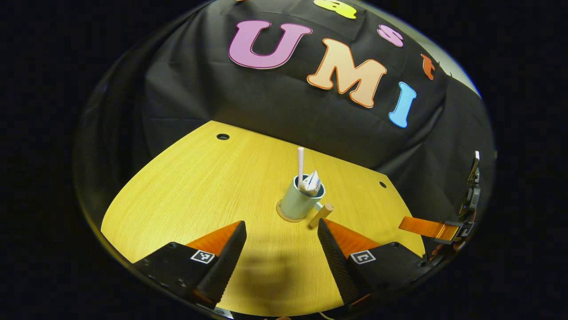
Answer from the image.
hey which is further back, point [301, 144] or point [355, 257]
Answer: point [301, 144]
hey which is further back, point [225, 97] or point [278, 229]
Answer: point [225, 97]
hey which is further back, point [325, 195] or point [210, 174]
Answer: point [325, 195]
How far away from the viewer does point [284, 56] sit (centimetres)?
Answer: ~38.3 centimetres
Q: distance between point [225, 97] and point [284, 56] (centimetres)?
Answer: ~29.9 centimetres
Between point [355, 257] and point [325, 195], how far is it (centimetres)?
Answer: ~42.9 centimetres
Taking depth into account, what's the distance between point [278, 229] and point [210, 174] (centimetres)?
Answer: ~25.7 centimetres
